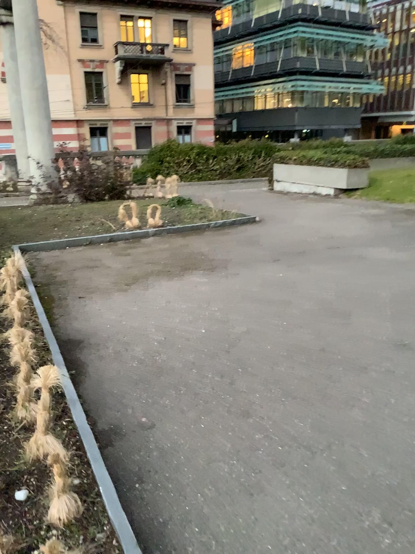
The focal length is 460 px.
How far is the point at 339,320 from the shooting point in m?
3.51

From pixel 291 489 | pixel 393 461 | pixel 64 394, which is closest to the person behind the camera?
pixel 291 489

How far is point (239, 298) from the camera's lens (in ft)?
13.1

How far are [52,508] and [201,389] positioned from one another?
1083mm

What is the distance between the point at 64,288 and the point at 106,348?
4.69 feet

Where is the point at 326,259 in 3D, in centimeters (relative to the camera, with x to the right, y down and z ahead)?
(129, -12, 496)

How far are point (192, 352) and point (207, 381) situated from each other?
0.38 meters

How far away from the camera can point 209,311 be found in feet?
12.3

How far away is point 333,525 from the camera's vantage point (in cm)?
173

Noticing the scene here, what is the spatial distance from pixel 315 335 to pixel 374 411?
936 mm

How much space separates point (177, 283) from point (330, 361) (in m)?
1.91

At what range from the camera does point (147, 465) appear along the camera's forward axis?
207 cm

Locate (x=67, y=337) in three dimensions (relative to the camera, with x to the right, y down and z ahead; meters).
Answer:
(-1.02, 0.49, 3.37)

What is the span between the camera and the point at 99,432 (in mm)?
2287

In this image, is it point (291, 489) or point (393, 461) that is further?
point (393, 461)

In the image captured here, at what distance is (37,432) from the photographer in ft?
6.86

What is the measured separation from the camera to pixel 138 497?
190cm

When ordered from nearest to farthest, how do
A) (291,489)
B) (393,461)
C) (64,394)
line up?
(291,489)
(393,461)
(64,394)

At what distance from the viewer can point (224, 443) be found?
221cm

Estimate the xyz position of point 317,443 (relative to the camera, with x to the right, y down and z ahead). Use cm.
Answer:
(53, 82, 218)

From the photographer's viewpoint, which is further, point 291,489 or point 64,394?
point 64,394

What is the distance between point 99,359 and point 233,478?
1.38m
